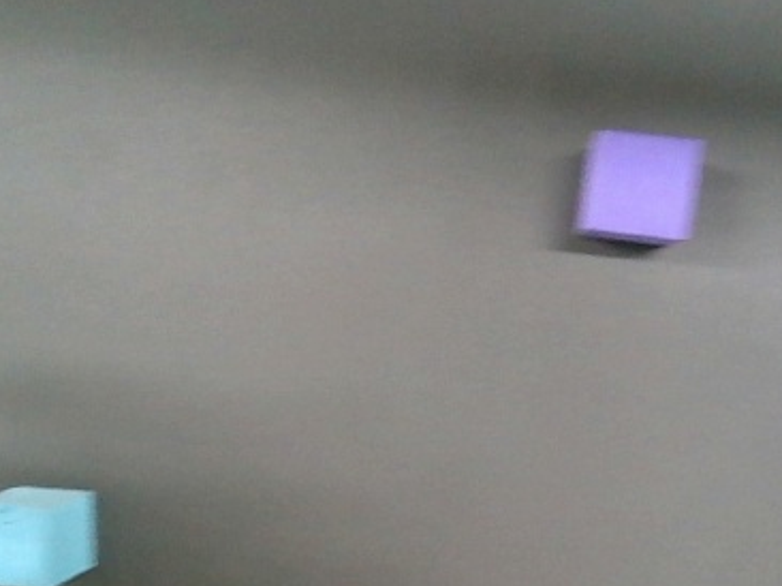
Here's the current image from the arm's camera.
[request] With the gripper opened to 15 centimeters, will the purple block at (637, 197) fit between the fingers?
[a] Yes [b] No
[reply] a
[request] What is the distance between the camera and the blue block at (26, 535)?
[a] 37 centimeters [b] 57 centimeters
[reply] b
[request] I'd like the distance from the camera to the purple block at (637, 197).
[a] 30 centimeters [b] 50 centimeters [c] 83 centimeters
[reply] b
[request] Distance from the blue block at (26, 535) to the purple block at (637, 197)?
[a] 47 centimeters [b] 69 centimeters [c] 101 centimeters [d] 149 centimeters
[reply] a
